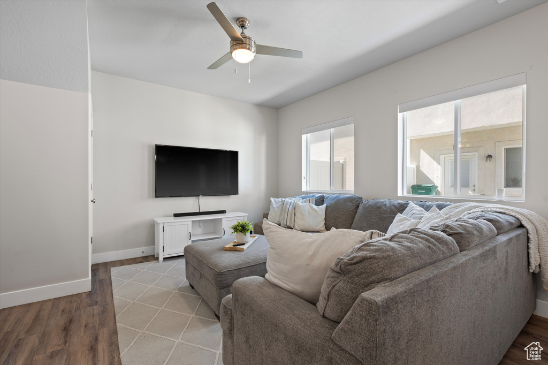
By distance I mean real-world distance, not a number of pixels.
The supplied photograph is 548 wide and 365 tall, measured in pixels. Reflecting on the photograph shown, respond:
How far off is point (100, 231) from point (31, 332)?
1791mm

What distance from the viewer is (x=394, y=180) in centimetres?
323

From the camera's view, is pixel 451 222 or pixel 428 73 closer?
pixel 451 222

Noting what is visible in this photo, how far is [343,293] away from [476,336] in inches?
33.2

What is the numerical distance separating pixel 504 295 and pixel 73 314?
3.11 metres

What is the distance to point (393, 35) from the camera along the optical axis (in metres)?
2.63

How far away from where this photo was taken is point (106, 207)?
3.57 m

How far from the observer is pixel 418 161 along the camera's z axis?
312 centimetres

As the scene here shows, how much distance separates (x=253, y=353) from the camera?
1105 mm

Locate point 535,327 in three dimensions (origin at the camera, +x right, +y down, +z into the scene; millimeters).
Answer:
(2027, 1122, 1971)

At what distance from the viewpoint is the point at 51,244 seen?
7.86 feet

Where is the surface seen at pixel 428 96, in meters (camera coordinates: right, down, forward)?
(1.78, -0.99, 2.92)

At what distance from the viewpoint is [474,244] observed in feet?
4.00

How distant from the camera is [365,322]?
68cm

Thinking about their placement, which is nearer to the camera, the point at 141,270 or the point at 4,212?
the point at 4,212

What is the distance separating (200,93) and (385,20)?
3.02 m

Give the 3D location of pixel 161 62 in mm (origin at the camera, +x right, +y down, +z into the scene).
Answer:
(-1426, -1521, 3232)

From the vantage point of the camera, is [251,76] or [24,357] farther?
[251,76]

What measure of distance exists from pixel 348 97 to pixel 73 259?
3926 millimetres

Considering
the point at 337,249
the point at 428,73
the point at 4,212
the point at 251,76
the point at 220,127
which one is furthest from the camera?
the point at 220,127

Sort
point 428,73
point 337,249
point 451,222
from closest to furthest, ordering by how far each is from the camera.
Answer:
point 337,249 → point 451,222 → point 428,73

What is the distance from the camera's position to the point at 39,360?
1.60 metres

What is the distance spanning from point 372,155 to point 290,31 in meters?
1.89
